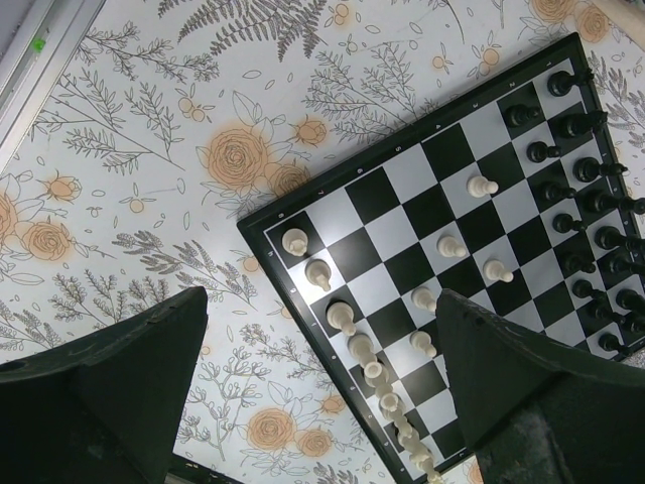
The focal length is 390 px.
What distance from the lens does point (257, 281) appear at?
0.972 feet

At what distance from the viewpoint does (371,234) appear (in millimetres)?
286

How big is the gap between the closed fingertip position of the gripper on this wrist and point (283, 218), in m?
0.13

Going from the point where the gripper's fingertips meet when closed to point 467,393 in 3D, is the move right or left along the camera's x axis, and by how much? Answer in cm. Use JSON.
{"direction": "right", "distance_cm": 4.4}

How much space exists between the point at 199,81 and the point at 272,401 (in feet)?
0.81

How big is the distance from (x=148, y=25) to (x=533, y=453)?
29.6 cm

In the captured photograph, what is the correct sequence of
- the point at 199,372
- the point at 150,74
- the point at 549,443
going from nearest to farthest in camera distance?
the point at 549,443, the point at 150,74, the point at 199,372

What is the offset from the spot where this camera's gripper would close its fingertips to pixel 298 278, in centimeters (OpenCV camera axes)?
(-1.6, 0.5, 13.5)

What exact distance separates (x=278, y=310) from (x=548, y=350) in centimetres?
23.4

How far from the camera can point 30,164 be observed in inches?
10.06

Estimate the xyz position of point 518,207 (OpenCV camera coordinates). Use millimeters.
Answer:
(150, -30, 301)

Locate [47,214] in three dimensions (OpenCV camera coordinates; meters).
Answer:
(-0.187, -0.021, 0.263)

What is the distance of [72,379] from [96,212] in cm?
23.2

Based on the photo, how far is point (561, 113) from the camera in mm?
292

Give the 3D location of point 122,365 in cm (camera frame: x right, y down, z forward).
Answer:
(-4.5, 2.7, 8.7)

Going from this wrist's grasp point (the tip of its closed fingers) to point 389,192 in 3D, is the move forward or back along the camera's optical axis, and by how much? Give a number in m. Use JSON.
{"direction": "forward", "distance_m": 0.133}

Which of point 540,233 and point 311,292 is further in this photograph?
point 540,233

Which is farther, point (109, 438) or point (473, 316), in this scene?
point (473, 316)

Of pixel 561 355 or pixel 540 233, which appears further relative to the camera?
pixel 540 233

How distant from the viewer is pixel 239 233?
0.29m

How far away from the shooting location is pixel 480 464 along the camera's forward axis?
106 millimetres

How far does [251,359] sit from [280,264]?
0.280 feet

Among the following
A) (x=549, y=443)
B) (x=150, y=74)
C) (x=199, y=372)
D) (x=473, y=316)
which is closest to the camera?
(x=549, y=443)

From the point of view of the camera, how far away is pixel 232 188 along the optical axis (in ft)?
0.92

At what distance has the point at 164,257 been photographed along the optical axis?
28.2cm

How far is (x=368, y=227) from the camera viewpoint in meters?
0.28

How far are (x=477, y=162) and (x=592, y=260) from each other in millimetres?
136
